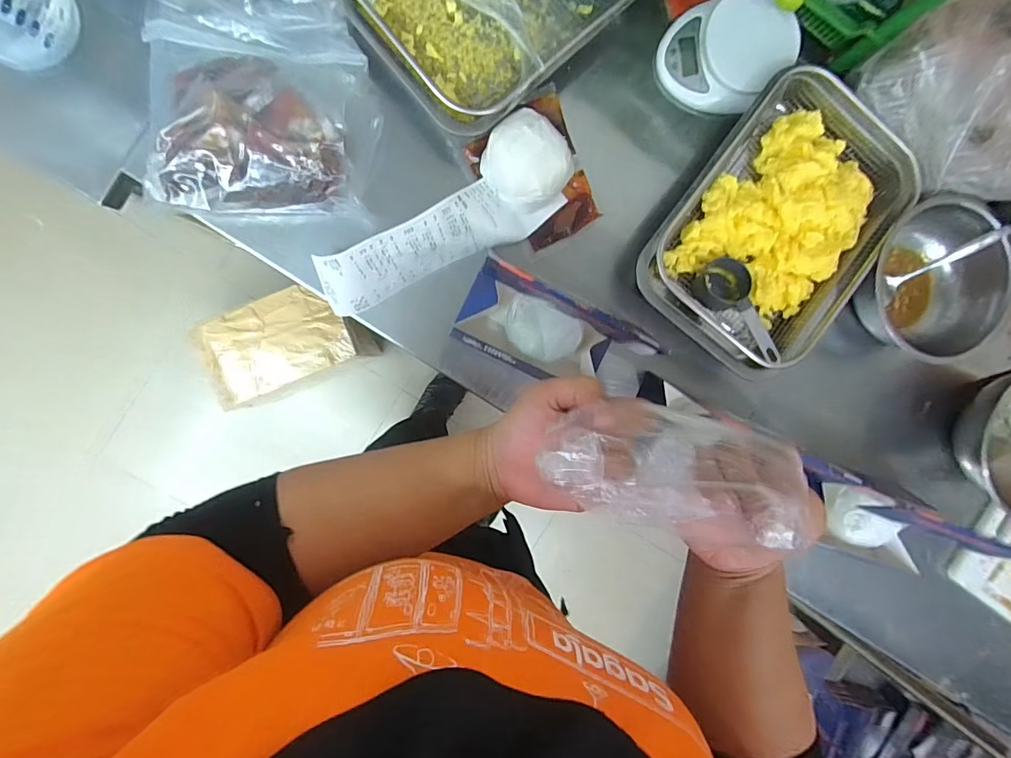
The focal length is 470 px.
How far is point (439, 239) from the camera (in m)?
0.471
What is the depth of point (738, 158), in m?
0.503
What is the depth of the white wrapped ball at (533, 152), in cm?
48.9
